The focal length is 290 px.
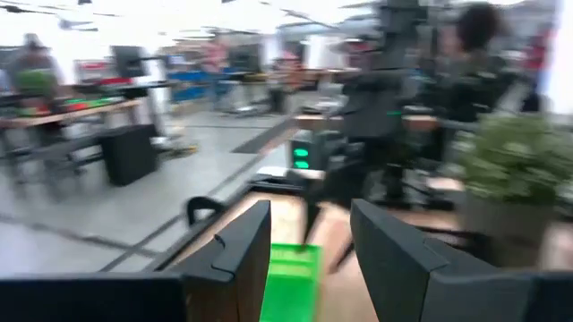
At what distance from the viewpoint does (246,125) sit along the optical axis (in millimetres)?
5230

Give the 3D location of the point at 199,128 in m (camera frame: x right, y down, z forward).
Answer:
(-1.615, -0.637, 5.243)

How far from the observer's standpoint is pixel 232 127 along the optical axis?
5225mm

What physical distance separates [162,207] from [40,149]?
1.45m

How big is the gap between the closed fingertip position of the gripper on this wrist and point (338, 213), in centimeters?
56.4

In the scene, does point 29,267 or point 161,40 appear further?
point 161,40

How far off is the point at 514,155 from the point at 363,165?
0.23 metres

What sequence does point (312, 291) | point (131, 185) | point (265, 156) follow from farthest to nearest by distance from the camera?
point (265, 156) → point (131, 185) → point (312, 291)

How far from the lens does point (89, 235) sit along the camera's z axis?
7.241ft

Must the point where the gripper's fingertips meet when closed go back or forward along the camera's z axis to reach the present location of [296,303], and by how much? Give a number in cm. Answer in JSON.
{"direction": "forward", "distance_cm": 30.4}

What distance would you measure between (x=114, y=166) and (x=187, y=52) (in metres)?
2.96

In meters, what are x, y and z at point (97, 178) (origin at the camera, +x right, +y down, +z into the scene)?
(-2.257, 0.176, 3.390)

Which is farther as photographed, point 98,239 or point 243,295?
point 98,239

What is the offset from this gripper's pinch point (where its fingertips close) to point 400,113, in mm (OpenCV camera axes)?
(129, -82, 249)

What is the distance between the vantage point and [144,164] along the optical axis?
3333 millimetres

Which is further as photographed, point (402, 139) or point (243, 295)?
point (402, 139)

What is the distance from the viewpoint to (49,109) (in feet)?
9.20

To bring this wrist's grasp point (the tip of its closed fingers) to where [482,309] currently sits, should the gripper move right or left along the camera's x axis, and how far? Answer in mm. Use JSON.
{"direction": "right", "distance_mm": 21}

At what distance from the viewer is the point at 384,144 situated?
362 millimetres

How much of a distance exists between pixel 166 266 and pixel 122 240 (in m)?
1.95

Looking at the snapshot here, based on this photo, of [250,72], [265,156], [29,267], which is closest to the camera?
[29,267]

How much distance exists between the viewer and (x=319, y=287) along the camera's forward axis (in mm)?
443

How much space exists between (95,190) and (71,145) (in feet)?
1.82

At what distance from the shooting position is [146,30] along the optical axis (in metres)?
4.63

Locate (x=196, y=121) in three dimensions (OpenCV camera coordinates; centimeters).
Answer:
(-174.4, -80.4, 549.4)

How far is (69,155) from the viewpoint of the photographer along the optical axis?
3.16m

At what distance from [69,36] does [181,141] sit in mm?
1830
